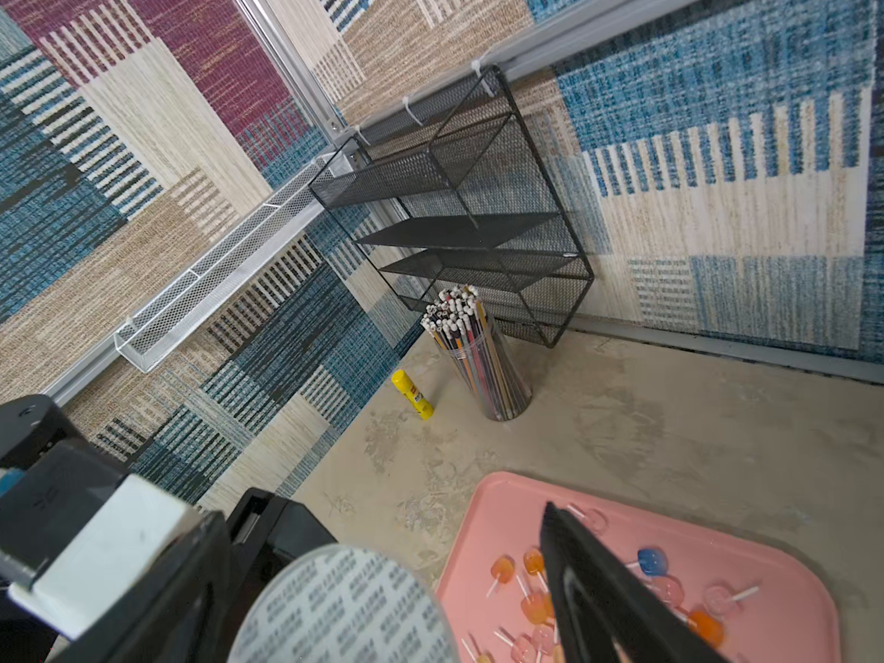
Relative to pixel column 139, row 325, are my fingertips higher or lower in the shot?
lower

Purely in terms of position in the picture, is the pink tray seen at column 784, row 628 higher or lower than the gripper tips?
lower

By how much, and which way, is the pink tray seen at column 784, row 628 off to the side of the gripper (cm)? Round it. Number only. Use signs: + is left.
-30

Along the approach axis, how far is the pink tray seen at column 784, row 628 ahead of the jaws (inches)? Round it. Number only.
4

